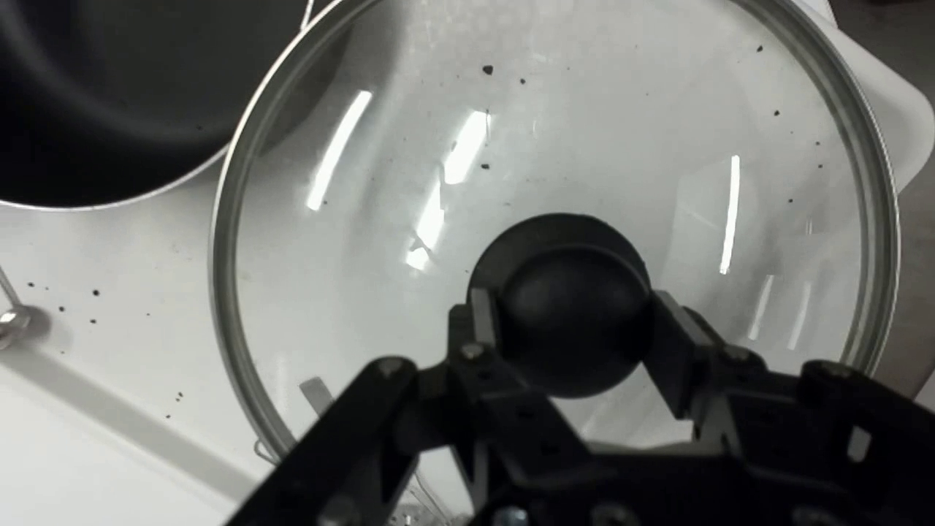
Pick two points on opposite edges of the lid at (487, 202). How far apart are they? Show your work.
Actual span ~ 24.2 cm
Edges: (213, 242), (881, 145)
Span in pixels = sqrt((881 - 213)**2 + (242 - 145)**2) = 675 px
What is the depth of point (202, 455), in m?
0.385
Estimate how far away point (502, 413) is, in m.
0.098
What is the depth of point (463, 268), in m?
0.340
